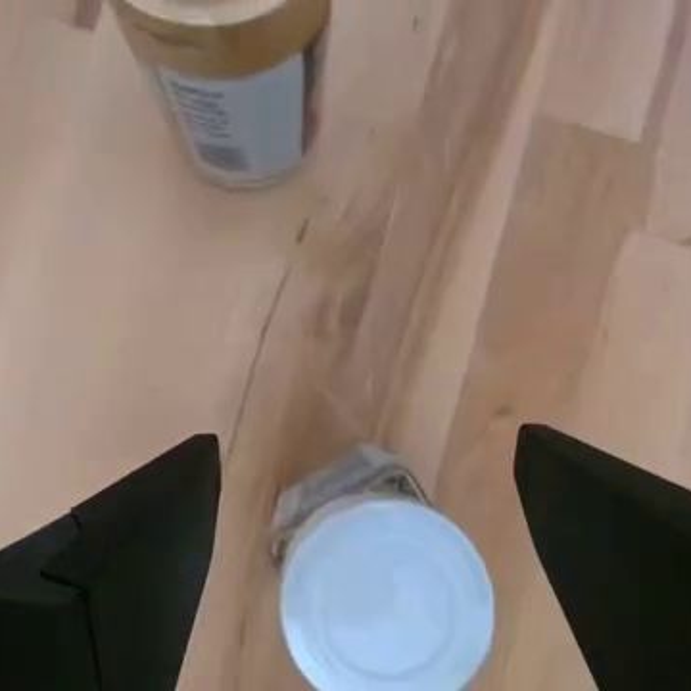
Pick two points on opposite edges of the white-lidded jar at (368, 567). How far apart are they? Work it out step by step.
Physical size ≈ 4.4 cm
Opposite edges: (277, 567), (484, 567)
Size in the image = 484 − 277 = 207 px
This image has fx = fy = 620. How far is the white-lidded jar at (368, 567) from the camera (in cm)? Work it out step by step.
Distance = focal length × physical size / size in the image = 620 × 4.4 / 207 = 13.2 cm
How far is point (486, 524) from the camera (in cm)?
23.8
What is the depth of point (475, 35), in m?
0.248
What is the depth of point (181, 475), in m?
0.092
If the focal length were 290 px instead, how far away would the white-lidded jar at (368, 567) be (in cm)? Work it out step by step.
Distance = focal length × physical size / size in the image = 290 × 4.4 / 207 = 6.2 cm
